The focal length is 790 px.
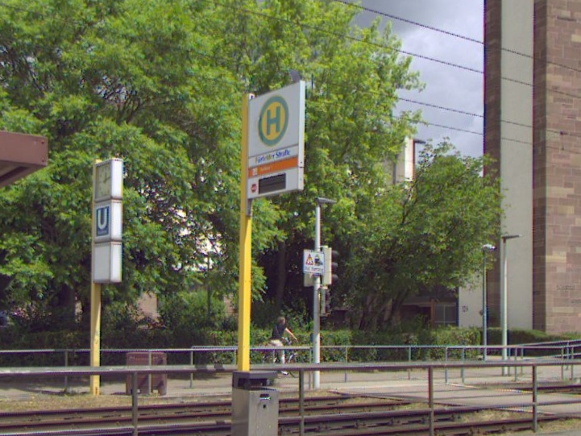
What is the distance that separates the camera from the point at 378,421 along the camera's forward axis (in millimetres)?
11071

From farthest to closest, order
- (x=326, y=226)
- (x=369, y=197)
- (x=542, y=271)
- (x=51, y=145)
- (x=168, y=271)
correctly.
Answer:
(x=542, y=271), (x=326, y=226), (x=369, y=197), (x=168, y=271), (x=51, y=145)

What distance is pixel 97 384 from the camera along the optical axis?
1572cm

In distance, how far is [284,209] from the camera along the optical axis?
79.0 ft

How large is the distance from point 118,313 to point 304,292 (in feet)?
32.0

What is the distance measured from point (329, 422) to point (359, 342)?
44.1ft

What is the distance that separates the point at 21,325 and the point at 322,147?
1011 cm

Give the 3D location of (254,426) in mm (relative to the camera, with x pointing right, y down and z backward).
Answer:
(-324, 1796, -7052)

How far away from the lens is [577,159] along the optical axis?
4069cm

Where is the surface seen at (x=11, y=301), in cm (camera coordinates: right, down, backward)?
(-720, 203, -1964)

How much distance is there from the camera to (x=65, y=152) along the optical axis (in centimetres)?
1667

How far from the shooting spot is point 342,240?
2790 cm

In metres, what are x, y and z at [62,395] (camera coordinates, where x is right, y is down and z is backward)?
(-4.23, 3.14, -14.11)

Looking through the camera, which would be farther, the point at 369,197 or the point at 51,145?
the point at 369,197

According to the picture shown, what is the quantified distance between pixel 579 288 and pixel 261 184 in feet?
117

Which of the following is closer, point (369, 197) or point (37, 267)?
point (37, 267)

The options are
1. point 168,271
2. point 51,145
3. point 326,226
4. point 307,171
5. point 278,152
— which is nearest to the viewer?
point 278,152

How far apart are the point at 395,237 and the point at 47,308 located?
40.5 feet

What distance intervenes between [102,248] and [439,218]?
14.2 meters

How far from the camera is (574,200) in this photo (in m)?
40.4

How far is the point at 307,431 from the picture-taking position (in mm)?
10251

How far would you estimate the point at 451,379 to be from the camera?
1972 cm

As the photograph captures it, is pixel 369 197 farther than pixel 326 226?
No
